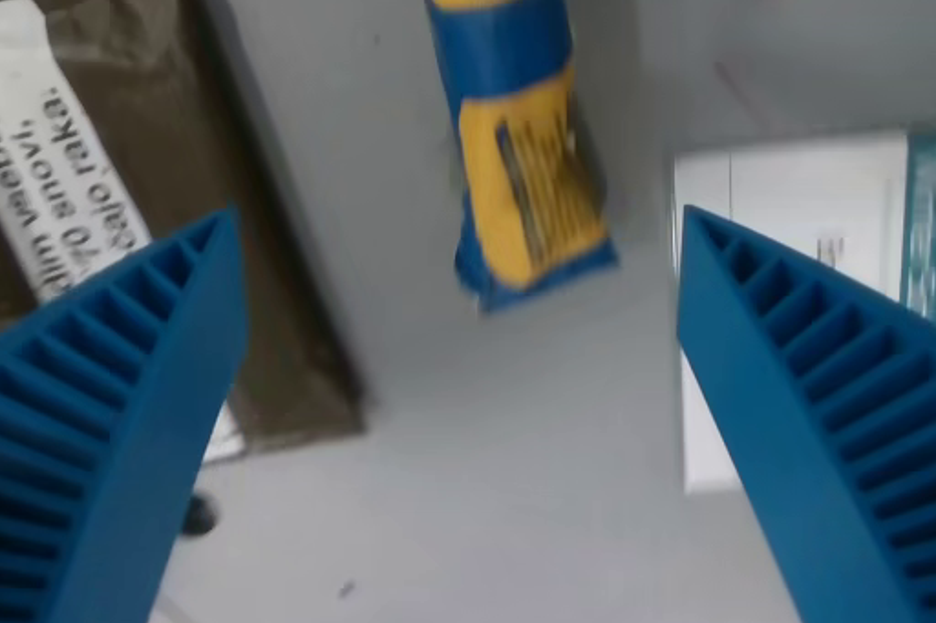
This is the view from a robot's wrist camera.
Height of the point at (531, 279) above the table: 2.9 cm
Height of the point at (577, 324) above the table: 0.0 cm
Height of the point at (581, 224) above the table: 2.5 cm
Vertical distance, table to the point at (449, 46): 2.6 cm
